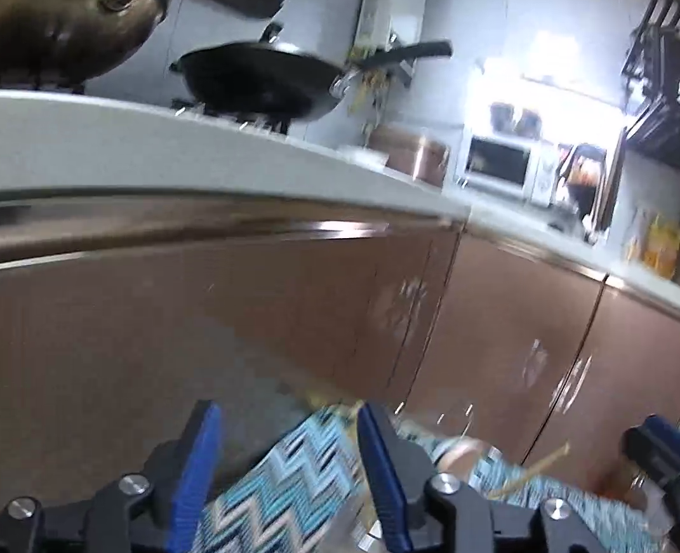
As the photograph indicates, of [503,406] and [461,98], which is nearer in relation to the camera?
[503,406]

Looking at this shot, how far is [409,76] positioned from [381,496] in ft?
5.59

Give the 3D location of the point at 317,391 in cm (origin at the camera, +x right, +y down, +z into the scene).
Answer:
(-2.9, 15.6, 51.3)

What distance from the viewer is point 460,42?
4.880ft

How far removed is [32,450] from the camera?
0.524 feet

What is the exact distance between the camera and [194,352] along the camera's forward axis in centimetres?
27.3

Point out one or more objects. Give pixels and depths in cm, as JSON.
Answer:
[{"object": "single chopstick", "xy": [532, 471], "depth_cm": 25.0}]

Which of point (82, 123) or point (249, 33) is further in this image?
point (249, 33)

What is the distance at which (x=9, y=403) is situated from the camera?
5.65 inches

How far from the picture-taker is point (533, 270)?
0.99 meters

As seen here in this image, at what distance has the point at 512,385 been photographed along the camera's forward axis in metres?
1.05

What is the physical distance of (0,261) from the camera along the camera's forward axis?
0.13 m

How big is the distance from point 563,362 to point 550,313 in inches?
5.84

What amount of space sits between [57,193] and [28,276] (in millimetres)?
43

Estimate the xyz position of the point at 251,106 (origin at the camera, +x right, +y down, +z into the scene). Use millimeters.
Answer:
(-143, -292, 605)

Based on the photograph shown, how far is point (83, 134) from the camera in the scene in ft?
0.48

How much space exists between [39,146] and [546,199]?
1599mm

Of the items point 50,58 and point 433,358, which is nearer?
point 50,58
